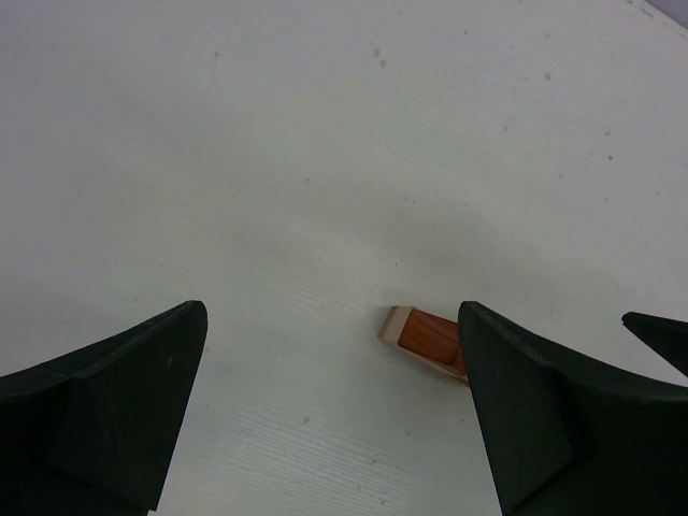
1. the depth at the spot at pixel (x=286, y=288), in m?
0.331 metres
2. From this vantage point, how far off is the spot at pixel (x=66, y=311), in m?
0.287 metres
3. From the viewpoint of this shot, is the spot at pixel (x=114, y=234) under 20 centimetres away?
no
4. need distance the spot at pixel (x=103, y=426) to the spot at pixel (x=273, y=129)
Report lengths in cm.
29.4 centimetres
